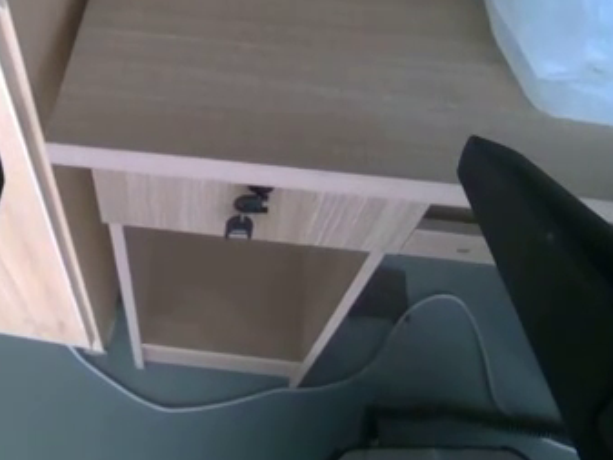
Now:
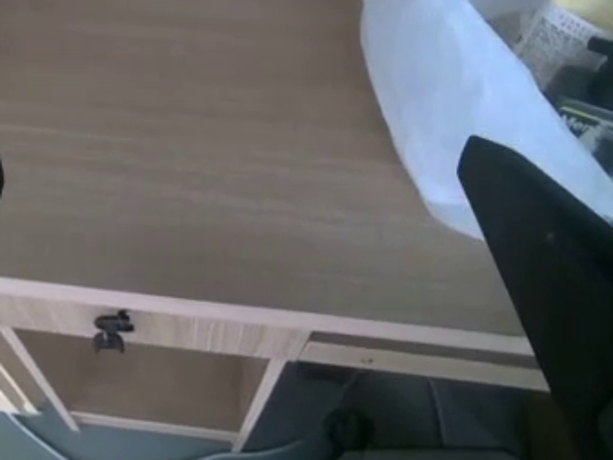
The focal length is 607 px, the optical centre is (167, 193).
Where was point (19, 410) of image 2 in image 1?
[90, 345]
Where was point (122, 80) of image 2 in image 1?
out of view
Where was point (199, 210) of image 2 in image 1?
[327, 102]
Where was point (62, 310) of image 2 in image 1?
[196, 192]
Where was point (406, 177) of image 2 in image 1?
[507, 77]
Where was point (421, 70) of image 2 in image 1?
out of view
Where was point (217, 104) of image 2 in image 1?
[330, 18]
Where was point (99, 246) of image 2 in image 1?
[243, 130]
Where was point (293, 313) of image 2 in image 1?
[419, 183]
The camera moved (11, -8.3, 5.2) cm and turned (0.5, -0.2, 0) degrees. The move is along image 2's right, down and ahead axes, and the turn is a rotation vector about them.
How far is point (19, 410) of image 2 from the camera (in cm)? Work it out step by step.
Match in image 1: (90, 345)
Lens distortion: small
Without the rotation = (90, 345) rotated by (-0.5, 0.2, 0) degrees = (92, 351)
Parallax in x = 92 - 19 = 73 px
Pixels from centre = 92 - 167 = -75 px
Depth = (focal length * move right - pixels from centre * move ahead) / parallax = (607 * 11 - (-75) * 5.2) / 73 = (6677 - (-390)) / 73 = 7067 / 73 = 96.8 cm
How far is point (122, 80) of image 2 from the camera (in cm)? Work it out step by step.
Match in image 1: out of view, so can't triangulate
Estimated depth: about 51.8 cm
